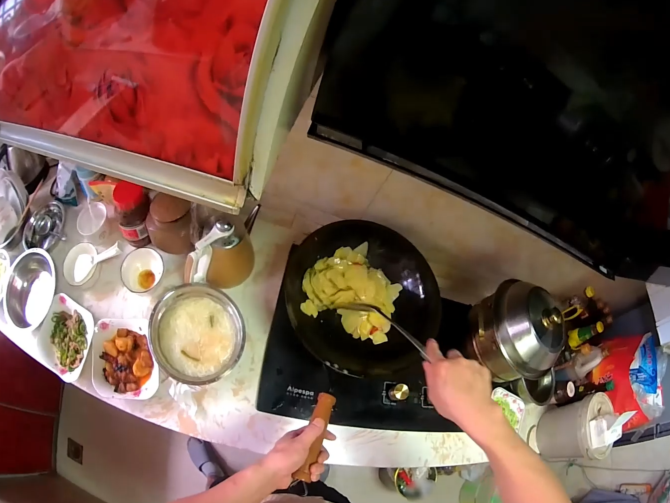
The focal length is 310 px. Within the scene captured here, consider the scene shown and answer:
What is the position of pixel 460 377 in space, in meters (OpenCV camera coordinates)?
(0.156, 0.162, 0.344)

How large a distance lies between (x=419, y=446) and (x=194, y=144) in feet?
2.381

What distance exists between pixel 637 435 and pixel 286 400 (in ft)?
3.209

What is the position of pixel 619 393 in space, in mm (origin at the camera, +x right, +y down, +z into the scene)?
(766, 393, 499)

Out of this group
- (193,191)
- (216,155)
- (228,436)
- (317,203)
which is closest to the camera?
(216,155)

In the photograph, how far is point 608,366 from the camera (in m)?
0.579

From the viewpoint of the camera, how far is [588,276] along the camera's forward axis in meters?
0.724

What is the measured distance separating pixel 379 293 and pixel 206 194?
501mm

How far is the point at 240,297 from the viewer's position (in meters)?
0.682

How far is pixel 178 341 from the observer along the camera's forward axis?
55.8 centimetres

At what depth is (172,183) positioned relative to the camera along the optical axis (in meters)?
0.220

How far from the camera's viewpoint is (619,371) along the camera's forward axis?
0.523 m

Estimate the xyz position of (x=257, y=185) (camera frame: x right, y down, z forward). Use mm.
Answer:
(-60, -50, 228)

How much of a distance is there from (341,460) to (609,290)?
3.305 feet

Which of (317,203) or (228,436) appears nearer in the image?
(228,436)

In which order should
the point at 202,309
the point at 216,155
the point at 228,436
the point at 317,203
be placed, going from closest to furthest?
the point at 216,155, the point at 228,436, the point at 202,309, the point at 317,203

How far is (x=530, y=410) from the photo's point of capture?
0.682 metres

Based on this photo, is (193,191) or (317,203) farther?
(317,203)

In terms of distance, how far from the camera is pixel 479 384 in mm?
335

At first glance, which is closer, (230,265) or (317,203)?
(230,265)

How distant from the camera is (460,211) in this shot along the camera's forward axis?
66.6 cm

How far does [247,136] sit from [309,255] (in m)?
0.476

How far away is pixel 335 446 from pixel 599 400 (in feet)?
2.340
